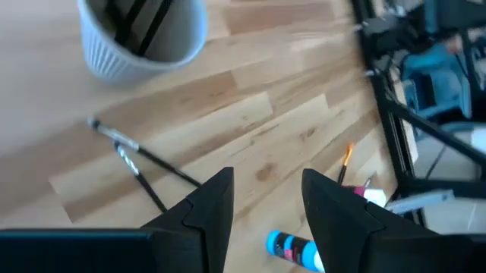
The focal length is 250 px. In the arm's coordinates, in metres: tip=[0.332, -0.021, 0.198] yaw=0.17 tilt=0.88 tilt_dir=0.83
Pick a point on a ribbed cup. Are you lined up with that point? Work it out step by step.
Ribbed cup: at (145, 34)
Going straight down, the gripper lands at: (124, 177)
Error right in the picture ≈ -0.012 m (measured parallel to the ground, though from here the point appears right of the landing spot)
Error up in the picture ≈ 0.121 m
Picture right, in the arm's axes = (cos(yaw), sin(yaw)) = (cos(0.17), sin(0.17)) = (0.986, 0.169)
Picture up, in the arm's axes = (-sin(yaw), cos(yaw)) = (-0.169, 0.986)
Move = error right × picture right + error up × picture up = -0.012 × (0.986, 0.169) + 0.121 × (-0.169, 0.986) = (-0.032, 0.117) m
Goal = tip + move = (0.332, -0.021) + (-0.032, 0.117) = (0.300, 0.096) m
Length of the move = √((-0.032)² + 0.117²) = 0.121 m
Lined up (within 0.02 m)? 0.121 ≥ 0.02, so no
